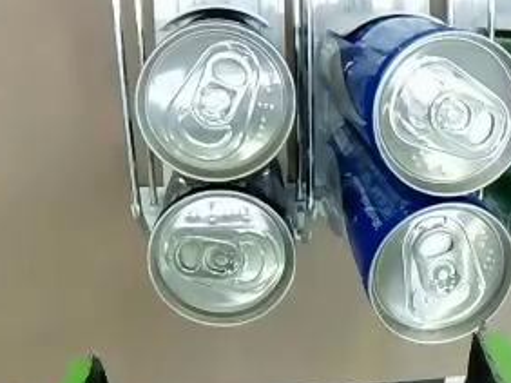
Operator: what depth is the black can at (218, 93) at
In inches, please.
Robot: around 8.2 in
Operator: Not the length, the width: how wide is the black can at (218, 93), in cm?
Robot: around 5.1 cm
